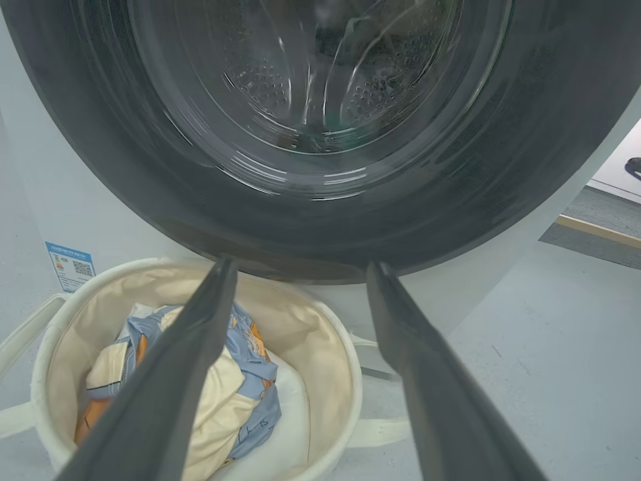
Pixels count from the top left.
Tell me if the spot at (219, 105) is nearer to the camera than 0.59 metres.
Yes
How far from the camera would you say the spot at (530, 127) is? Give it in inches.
10.2 inches
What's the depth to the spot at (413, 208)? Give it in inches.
12.7 inches
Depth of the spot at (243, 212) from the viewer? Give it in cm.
34.6 centimetres
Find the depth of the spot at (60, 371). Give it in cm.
29.4 centimetres
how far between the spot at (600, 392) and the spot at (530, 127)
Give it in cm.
75.4 centimetres
